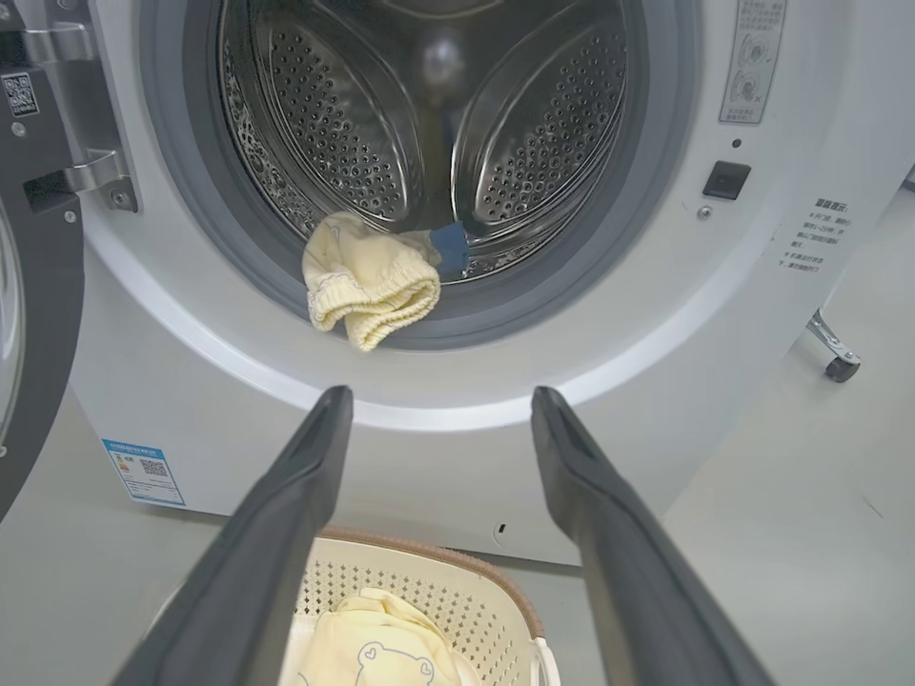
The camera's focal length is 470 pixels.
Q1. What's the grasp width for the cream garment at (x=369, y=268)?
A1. approximately 10.6 cm

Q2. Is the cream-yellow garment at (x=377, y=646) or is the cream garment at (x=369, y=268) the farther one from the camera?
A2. the cream-yellow garment

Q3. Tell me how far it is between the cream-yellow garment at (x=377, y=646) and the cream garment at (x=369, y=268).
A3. approximately 33.5 cm

